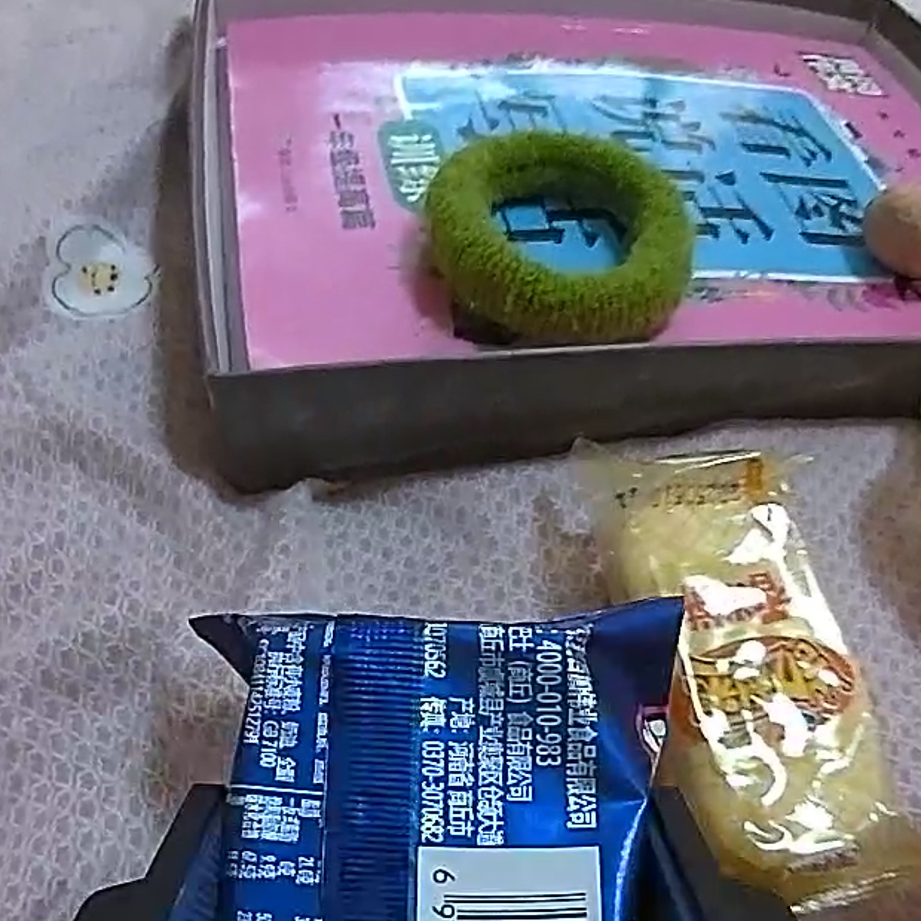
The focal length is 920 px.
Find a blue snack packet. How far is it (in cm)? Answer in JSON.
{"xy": [422, 825], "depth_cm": 10.6}
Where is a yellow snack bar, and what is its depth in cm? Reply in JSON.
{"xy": [747, 688], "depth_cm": 15.5}
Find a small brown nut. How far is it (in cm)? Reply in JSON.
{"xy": [917, 233], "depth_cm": 24.1}
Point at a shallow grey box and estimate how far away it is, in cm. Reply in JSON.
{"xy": [608, 422], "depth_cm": 20.7}
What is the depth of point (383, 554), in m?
0.19
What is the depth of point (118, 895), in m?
0.09
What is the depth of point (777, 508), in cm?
17.4
